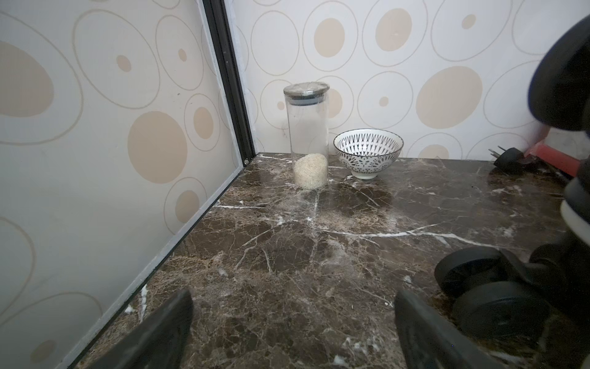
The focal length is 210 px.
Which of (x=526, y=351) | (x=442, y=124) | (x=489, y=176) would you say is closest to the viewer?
(x=526, y=351)

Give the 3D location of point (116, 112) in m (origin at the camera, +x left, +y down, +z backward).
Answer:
(0.225, -0.085, -0.264)

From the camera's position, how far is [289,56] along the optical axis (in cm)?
42.5

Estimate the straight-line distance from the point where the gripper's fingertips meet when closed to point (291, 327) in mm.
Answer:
122

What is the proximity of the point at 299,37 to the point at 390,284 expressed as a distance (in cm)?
42.0

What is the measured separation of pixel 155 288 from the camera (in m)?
0.239

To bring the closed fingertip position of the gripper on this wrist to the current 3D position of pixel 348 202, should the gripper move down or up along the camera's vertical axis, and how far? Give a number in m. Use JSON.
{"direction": "up", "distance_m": 0.023}

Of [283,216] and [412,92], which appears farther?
[412,92]

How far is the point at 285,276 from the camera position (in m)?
0.234

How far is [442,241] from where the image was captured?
251 mm

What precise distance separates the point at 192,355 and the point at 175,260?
0.386 ft

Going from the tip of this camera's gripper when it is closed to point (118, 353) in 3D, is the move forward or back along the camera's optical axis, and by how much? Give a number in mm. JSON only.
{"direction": "back", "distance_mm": 35}

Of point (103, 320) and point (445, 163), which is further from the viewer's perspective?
point (445, 163)

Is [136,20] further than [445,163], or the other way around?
[445,163]

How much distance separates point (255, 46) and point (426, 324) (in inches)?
19.42

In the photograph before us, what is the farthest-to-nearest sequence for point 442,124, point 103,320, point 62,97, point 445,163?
point 442,124
point 445,163
point 103,320
point 62,97

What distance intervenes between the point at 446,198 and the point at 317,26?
0.358 meters

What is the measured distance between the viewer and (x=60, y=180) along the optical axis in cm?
21.6

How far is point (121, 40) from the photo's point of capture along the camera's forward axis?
264 mm

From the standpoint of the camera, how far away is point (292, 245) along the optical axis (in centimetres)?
26.9

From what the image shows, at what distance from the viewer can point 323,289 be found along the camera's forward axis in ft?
0.714

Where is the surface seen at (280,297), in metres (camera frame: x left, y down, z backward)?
(0.013, 0.111, -0.216)

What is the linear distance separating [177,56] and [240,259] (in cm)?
32.8

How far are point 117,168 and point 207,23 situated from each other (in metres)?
0.309

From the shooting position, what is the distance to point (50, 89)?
0.676 feet

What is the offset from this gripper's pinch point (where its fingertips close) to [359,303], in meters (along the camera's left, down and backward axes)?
(-0.066, 0.059, -0.108)

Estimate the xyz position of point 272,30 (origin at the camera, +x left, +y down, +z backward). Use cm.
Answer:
(4.0, -28.4, -41.0)
